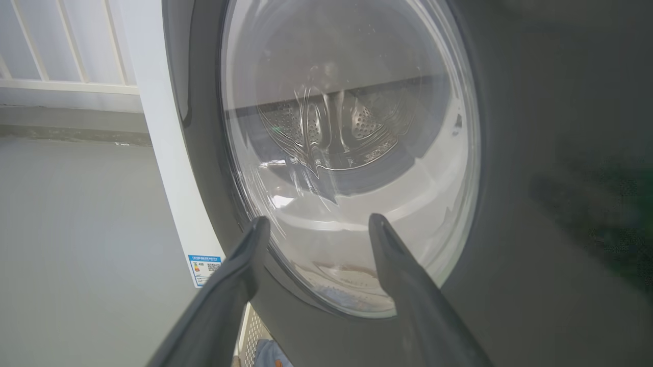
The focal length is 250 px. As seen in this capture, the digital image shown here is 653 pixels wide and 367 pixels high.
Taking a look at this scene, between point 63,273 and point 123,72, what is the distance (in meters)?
0.894

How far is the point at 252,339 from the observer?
44.4 centimetres

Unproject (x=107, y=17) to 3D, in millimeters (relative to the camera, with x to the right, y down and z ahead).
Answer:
(-864, -640, 945)

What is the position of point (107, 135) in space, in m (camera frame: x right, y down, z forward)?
(-0.977, -0.192, 1.101)

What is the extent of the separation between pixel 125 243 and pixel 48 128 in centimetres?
90.0

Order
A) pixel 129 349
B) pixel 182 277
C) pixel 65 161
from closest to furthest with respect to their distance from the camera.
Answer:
pixel 129 349 → pixel 182 277 → pixel 65 161

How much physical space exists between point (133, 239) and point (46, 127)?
90.8cm

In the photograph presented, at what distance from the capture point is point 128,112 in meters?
1.247

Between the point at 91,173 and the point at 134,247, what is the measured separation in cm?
49.1

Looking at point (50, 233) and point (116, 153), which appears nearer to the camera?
point (50, 233)

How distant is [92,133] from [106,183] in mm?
412

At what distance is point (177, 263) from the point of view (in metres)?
0.627

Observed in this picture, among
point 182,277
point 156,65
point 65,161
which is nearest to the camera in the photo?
point 156,65

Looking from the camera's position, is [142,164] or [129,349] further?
[142,164]

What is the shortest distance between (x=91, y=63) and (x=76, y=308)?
1058mm

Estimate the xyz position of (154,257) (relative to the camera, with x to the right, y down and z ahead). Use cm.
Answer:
(-43.8, 20.3, 63.7)

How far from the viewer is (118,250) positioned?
64.1 cm

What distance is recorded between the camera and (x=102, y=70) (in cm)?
106.0

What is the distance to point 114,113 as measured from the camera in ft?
4.051

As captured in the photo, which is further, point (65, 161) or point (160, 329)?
point (65, 161)

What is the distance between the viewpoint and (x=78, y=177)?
87.3cm

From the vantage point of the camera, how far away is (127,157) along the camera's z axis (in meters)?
1.036

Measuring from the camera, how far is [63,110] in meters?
1.227
